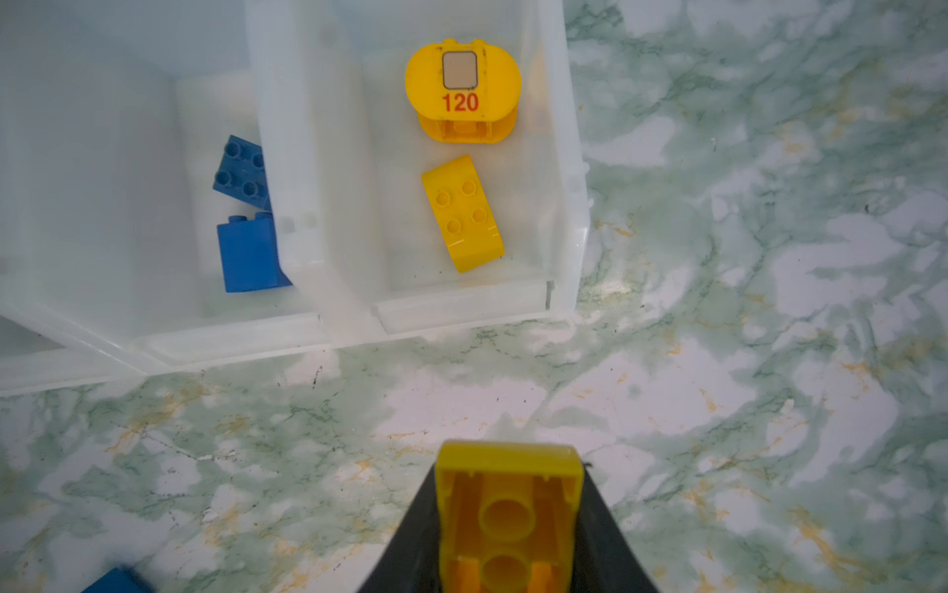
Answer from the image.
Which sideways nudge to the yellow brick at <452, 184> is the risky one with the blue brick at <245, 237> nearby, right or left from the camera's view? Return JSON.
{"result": "left"}
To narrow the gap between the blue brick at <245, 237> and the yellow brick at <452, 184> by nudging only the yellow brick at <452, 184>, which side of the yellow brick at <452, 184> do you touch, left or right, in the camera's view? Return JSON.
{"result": "right"}
